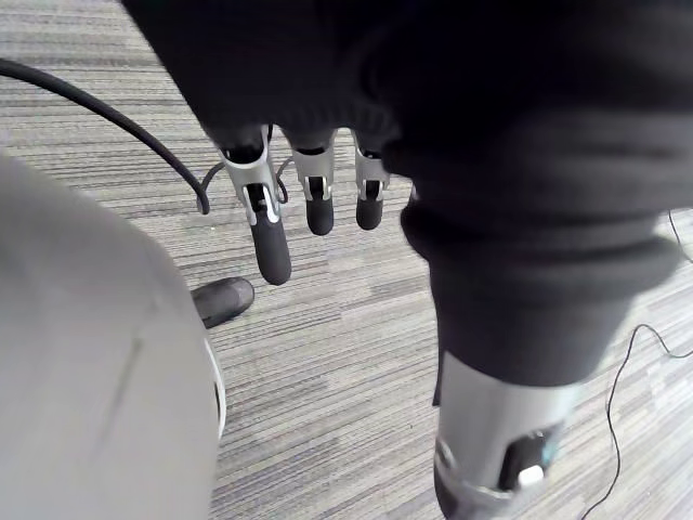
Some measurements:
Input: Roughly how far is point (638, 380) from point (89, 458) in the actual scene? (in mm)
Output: around 1331 mm
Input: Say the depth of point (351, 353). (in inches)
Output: around 25.7 in
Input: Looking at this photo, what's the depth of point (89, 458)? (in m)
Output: around 0.095 m
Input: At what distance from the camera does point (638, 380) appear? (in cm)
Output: around 99.7 cm
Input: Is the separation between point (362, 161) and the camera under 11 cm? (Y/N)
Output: N
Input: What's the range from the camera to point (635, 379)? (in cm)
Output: around 98.8 cm
